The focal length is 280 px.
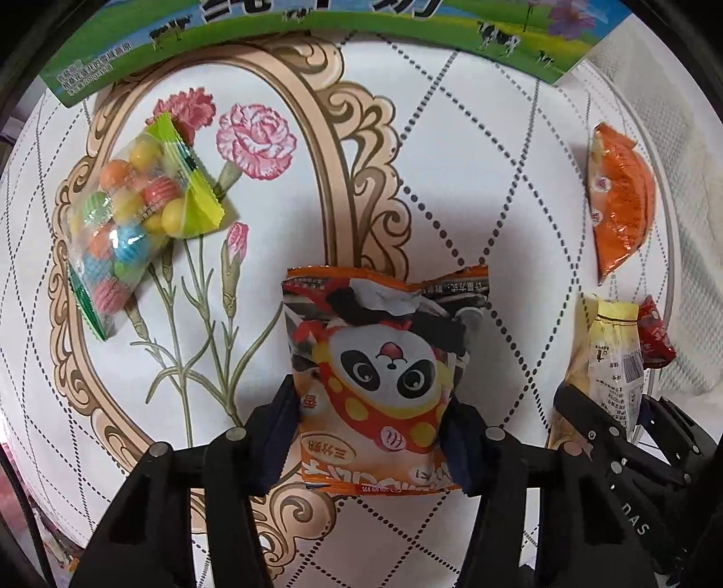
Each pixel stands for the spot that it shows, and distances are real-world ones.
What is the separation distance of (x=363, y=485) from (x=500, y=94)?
0.668 ft

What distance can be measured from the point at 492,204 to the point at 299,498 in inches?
6.61

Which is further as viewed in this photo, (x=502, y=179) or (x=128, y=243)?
(x=502, y=179)

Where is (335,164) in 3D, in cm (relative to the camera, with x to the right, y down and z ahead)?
(-0.9, -5.7, 10.1)

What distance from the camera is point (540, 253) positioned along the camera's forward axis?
0.359ft

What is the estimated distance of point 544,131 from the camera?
0.11m

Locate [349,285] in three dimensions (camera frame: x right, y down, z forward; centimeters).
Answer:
(-0.3, -0.7, 8.8)

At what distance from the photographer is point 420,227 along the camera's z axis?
0.10 metres

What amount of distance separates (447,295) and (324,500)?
11.5 centimetres

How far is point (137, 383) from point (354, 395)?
95mm

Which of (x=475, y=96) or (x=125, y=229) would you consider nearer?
(x=125, y=229)

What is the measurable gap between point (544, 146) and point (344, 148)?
112mm

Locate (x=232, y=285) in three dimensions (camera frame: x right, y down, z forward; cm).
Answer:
(-4.8, -0.8, 9.7)

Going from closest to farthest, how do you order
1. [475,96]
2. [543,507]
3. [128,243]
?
1. [543,507]
2. [128,243]
3. [475,96]

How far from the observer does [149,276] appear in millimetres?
93

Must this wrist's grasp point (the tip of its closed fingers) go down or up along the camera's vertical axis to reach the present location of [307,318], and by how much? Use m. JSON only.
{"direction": "up", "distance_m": 0.031}

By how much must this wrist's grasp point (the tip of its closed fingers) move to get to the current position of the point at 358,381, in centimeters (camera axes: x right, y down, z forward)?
(0.0, -1.1, -4.3)

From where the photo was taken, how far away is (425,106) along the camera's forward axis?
10.2 cm

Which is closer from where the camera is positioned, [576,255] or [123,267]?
[123,267]

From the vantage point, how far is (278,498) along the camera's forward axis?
4.45 inches

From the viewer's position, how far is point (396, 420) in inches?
3.41

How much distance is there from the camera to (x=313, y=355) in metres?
0.09

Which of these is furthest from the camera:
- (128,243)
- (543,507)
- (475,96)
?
(475,96)

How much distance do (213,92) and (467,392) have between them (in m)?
0.18

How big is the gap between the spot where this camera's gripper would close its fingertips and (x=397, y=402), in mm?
46

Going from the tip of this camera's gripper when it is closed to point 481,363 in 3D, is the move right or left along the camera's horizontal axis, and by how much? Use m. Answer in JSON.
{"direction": "right", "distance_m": 0.053}

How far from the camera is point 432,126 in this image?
0.335ft
